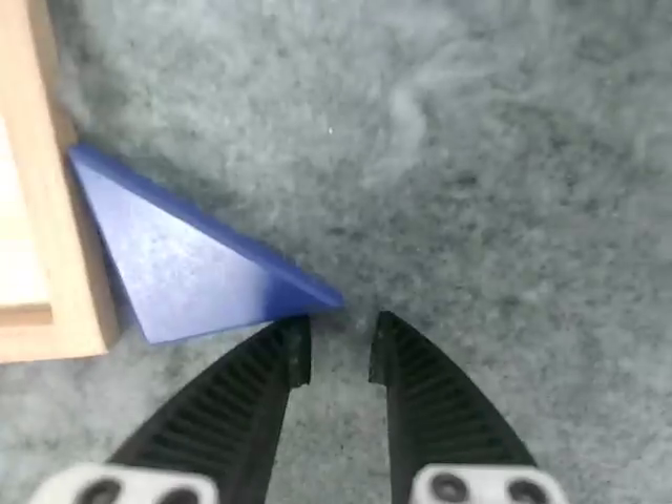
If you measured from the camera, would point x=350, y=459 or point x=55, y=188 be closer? Looks like point x=55, y=188.
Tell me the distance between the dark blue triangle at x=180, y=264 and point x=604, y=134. Somewhere around 0.101 meters.
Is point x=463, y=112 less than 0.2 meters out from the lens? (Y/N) Y
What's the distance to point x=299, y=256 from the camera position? Maybe 0.116 meters.
